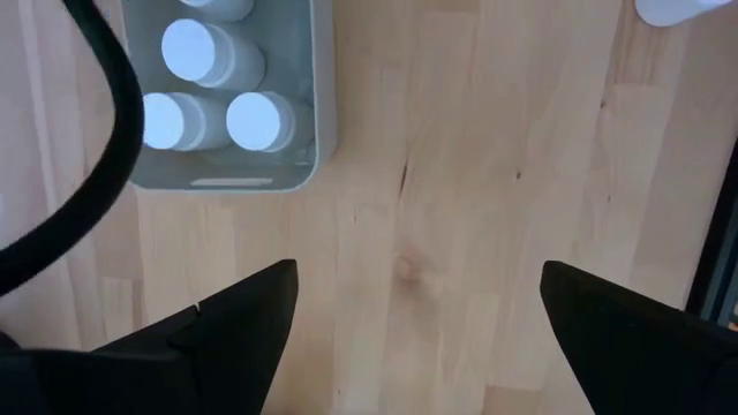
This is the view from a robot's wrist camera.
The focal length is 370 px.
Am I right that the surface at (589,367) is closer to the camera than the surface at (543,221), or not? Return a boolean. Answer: true
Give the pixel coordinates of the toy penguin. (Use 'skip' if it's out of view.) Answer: skip
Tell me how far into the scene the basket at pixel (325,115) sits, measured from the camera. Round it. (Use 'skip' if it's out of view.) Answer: around 25 centimetres
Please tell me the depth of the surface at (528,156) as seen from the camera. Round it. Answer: around 29 centimetres
